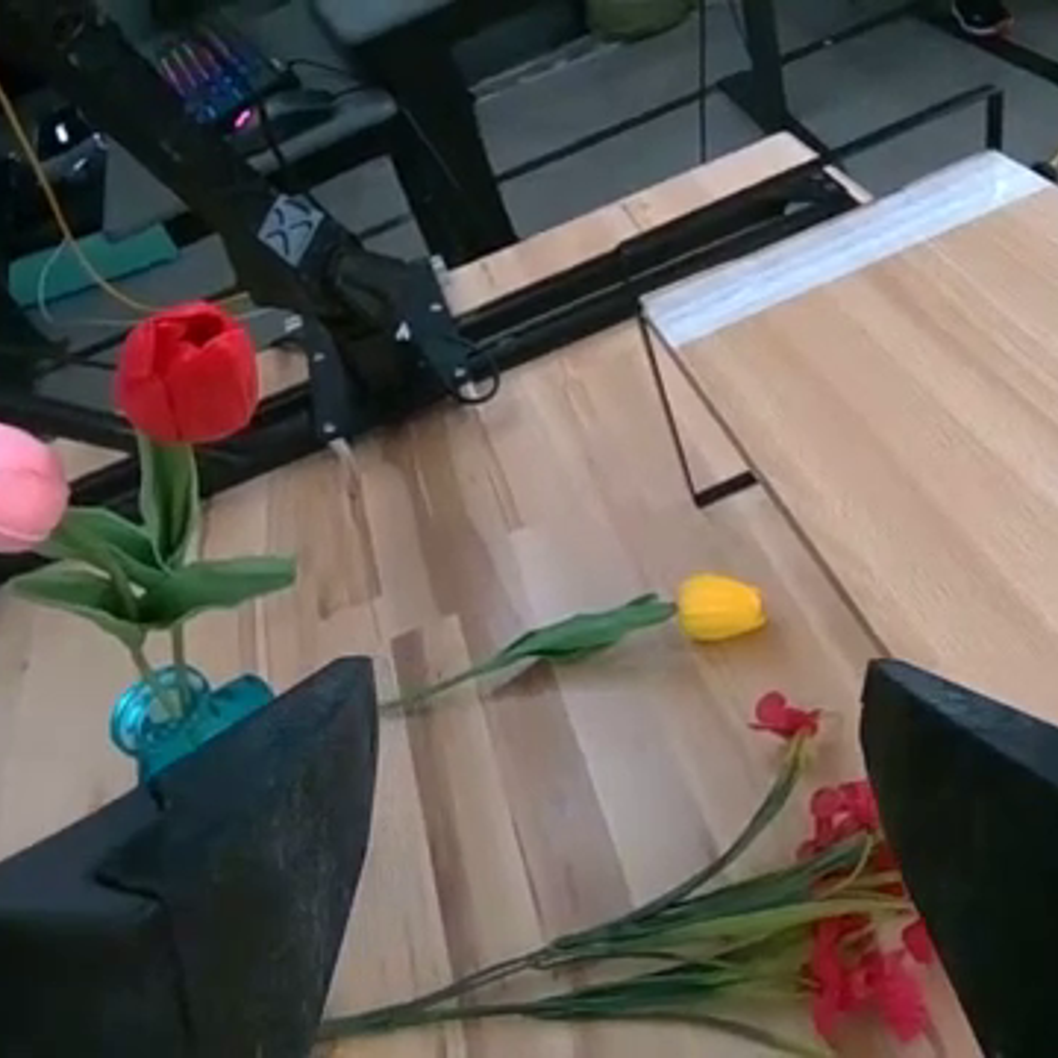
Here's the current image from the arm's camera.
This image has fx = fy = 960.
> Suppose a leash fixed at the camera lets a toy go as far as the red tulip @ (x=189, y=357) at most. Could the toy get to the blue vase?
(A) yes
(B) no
(B) no
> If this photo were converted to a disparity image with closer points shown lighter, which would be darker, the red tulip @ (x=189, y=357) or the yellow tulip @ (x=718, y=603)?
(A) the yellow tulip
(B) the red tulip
(A) the yellow tulip
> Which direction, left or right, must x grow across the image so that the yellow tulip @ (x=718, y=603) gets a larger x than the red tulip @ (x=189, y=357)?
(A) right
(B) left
(A) right
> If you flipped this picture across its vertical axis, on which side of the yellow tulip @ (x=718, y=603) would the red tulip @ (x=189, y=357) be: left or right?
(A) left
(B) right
(B) right
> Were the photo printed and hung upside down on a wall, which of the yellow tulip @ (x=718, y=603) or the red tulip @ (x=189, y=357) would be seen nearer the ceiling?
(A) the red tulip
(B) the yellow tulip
(B) the yellow tulip
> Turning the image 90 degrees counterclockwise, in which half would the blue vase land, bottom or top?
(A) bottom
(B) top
(A) bottom
